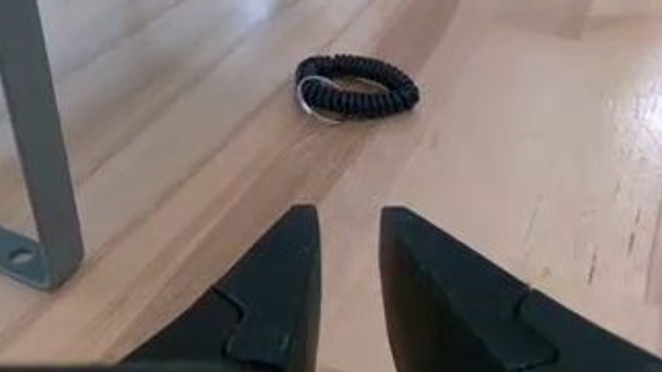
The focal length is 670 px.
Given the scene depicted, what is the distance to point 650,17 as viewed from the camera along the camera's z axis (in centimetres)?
38.1

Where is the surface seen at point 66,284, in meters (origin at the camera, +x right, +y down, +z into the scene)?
(-0.082, 0.031, 0.206)

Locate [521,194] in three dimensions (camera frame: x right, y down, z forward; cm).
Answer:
(7.0, 0.3, 25.2)

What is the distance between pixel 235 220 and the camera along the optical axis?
0.760ft

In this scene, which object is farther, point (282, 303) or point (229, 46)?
point (229, 46)

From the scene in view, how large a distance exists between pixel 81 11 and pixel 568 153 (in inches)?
10.38

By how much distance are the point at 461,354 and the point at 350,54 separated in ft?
0.895

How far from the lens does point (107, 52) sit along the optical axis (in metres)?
0.323

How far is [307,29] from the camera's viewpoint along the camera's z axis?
1.149ft

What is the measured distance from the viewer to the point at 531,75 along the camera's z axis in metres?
0.324

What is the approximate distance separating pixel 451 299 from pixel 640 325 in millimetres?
156

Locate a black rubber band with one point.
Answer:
(356,87)

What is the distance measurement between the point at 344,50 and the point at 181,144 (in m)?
0.110

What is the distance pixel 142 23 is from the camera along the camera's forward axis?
1.146 ft

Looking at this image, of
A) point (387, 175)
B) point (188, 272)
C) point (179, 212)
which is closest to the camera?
point (188, 272)

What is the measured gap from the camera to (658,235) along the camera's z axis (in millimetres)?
238

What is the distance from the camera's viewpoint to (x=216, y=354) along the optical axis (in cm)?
6.2

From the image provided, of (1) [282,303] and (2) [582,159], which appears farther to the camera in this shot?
(2) [582,159]
